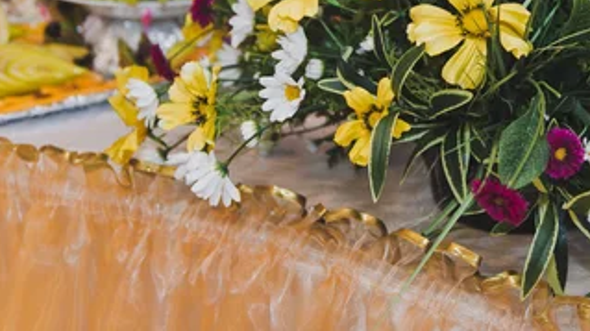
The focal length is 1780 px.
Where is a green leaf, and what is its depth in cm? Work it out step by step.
Location: (540, 245)
Edges: (526, 296), (550, 202)
Size in pixels = sqrt((550 - 526)**2 + (296 - 202)**2) = 97 px
True size ~ 7.4 cm
Depth = focal length * true size / size in pixels = 1780 * 7.4 / 97 = 135.8 cm
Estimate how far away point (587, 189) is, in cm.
137.8
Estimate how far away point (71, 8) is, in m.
1.917
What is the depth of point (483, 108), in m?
1.408
